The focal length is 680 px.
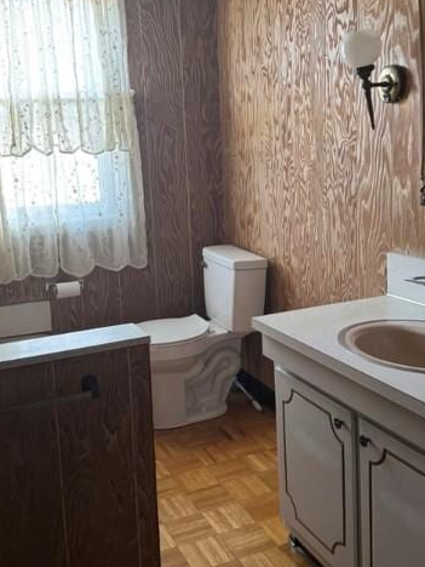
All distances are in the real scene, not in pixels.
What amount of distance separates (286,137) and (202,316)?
122cm

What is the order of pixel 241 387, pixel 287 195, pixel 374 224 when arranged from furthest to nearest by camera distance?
1. pixel 241 387
2. pixel 287 195
3. pixel 374 224

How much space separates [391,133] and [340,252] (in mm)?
556

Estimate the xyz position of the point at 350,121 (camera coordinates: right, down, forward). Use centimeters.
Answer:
(52, -61, 253)

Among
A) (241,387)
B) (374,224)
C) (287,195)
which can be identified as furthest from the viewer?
(241,387)

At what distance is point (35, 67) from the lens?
10.4 ft

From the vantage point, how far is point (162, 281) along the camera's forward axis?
12.1 ft

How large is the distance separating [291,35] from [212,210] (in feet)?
3.71

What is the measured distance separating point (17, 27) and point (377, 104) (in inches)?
69.1

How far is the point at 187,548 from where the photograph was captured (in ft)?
7.72

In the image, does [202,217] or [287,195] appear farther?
[202,217]

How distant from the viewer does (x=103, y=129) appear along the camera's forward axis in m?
3.34

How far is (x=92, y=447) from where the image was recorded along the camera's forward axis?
6.14ft

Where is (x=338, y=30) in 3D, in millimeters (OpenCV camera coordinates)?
(476, -954, 2530)

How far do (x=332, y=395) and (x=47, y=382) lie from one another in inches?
30.4

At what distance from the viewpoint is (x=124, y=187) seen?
3442 mm

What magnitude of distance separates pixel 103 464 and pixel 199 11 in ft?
8.22

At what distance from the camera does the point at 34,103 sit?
10.4ft

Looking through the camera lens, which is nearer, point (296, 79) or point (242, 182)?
point (296, 79)

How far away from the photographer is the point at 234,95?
344 cm

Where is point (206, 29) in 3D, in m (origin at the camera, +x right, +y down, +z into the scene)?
(-0.03, -1.33, 3.51)

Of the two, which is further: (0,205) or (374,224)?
(0,205)

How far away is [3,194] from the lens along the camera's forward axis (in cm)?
319
